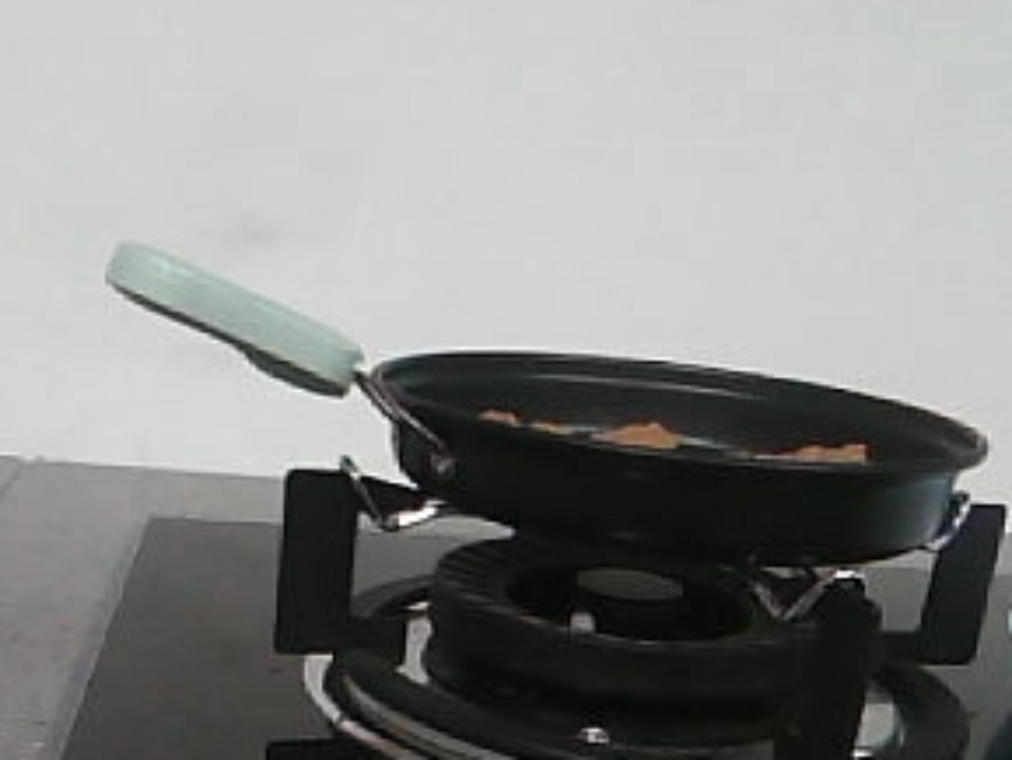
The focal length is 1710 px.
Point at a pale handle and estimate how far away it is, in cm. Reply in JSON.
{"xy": [236, 313], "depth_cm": 39.6}
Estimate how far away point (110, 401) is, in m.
0.74
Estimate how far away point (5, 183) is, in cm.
70.3
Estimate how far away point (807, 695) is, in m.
0.41
